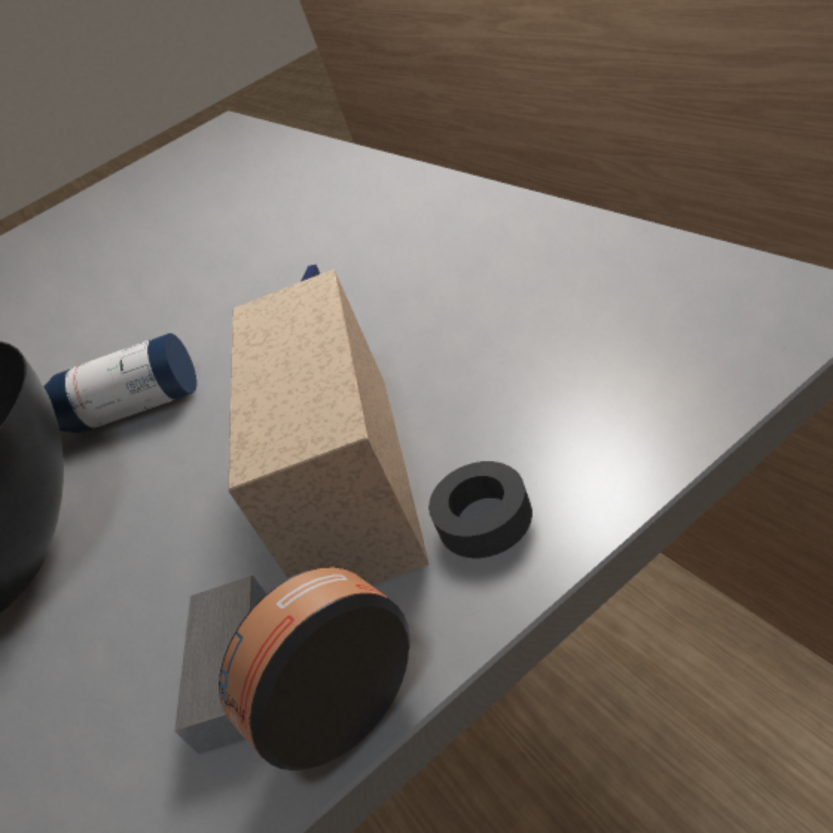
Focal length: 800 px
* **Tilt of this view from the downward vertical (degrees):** 52
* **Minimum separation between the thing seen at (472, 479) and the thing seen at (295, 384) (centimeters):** 0.9
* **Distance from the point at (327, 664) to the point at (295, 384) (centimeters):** 15.8
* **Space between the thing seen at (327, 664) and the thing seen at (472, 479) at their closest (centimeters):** 6.0
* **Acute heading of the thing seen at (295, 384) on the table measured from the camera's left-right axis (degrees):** 80
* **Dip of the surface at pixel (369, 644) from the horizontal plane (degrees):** 90
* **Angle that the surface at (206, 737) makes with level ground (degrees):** 90
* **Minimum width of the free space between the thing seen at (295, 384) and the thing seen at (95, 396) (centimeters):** 10.5
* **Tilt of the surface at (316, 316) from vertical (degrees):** 90
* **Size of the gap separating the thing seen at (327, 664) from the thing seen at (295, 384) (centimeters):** 3.7
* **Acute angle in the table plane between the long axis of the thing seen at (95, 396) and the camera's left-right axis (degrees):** 7
